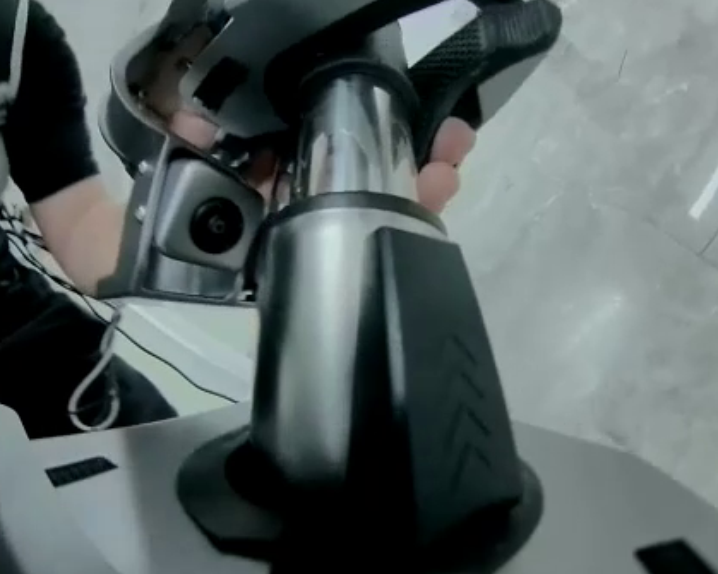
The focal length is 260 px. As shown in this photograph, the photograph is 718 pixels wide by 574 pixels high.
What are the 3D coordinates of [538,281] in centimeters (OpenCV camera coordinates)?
(40.9, -0.6, 52.2)

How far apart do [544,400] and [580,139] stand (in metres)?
0.719

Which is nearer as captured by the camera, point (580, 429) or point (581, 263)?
point (580, 429)

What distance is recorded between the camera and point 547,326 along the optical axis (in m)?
0.448

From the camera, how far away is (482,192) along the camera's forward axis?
1026mm

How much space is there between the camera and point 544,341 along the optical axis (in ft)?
1.444

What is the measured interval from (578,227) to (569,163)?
0.821ft

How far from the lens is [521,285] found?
571mm

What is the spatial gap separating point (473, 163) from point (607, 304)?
1.246 metres

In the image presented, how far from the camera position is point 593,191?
17.68 inches

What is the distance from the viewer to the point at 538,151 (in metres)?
0.731

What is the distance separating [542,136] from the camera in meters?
0.748

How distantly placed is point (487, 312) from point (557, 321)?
0.226 metres

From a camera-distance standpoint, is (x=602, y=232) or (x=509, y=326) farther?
(x=509, y=326)

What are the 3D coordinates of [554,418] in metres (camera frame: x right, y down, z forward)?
(0.316, 0.222, 0.345)

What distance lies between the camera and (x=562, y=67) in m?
0.767

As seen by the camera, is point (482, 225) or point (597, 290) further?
point (482, 225)

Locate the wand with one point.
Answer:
(326, 252)
